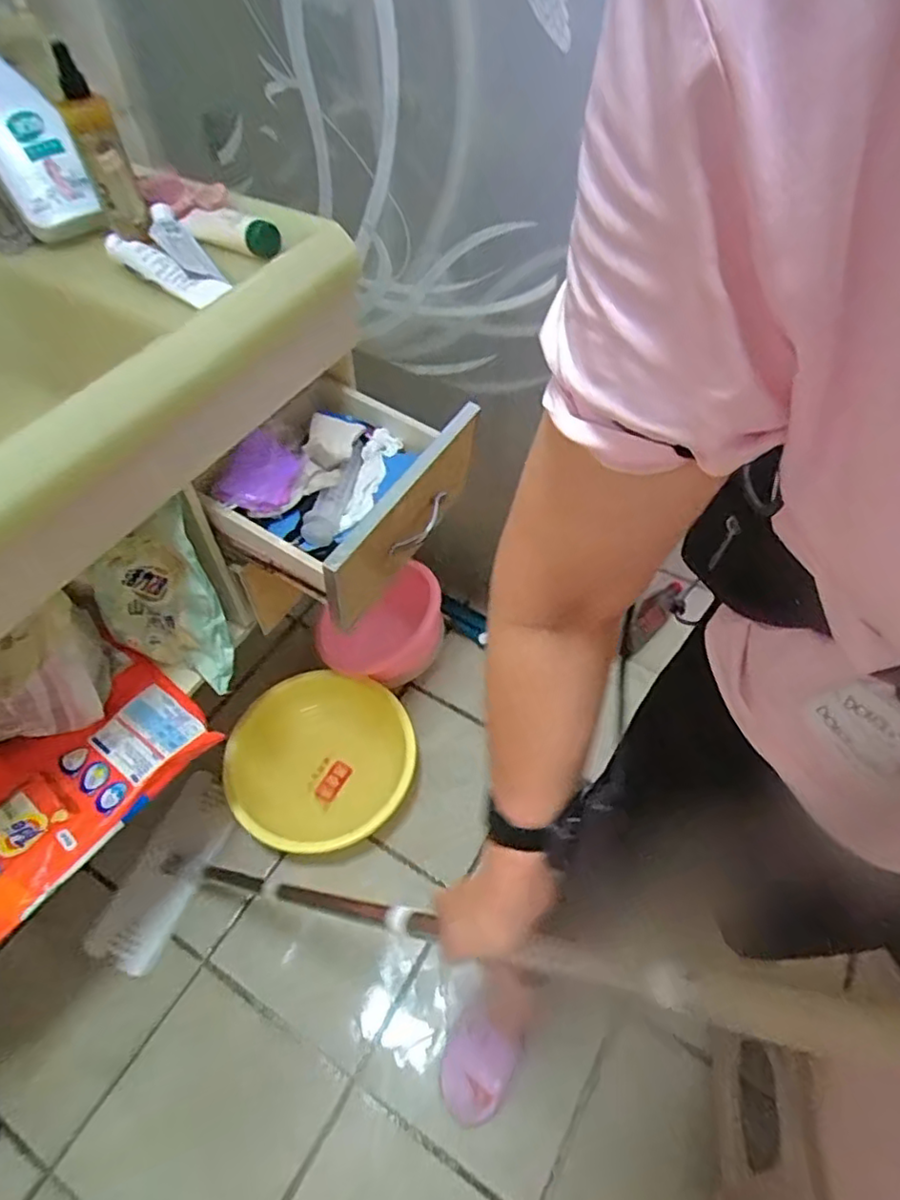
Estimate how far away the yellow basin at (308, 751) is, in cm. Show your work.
Edges: (222, 763), (418, 763)
True size ≈ 35.8 cm
Size in pixels = 418 - 222 = 196 px
Focal length ≈ 640 px
Depth = focal length × true size / size in pixels = 640 × 35.8 / 196 = 116.9 cm
